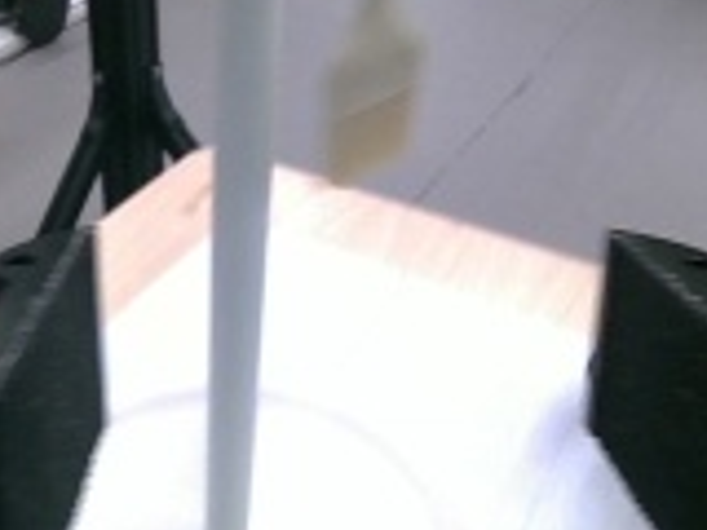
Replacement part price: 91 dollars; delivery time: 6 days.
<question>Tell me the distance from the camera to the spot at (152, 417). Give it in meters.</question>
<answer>0.48</answer>
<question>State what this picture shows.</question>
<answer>A pale vertical rod stands in front of a bright white surface with a light wood-coloured edge, with dark gripper jaws at both sides.</answer>
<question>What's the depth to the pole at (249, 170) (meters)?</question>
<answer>0.29</answer>
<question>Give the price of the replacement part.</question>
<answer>91 dollars</answer>
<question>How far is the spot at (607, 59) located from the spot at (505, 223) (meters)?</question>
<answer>0.90</answer>
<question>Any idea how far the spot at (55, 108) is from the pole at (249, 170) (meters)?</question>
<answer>1.93</answer>
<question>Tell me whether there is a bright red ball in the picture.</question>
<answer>No, there isn't.</answer>
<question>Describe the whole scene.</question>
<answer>Two dark gripper jaws frame a brightly lit white surface with a wood-coloured border, and a pale grey rod runs vertically through the view. A blurry yellowish object appears near the top, beyond the rod. Behind it all are a grey floor and a black stand with angled legs.</answer>
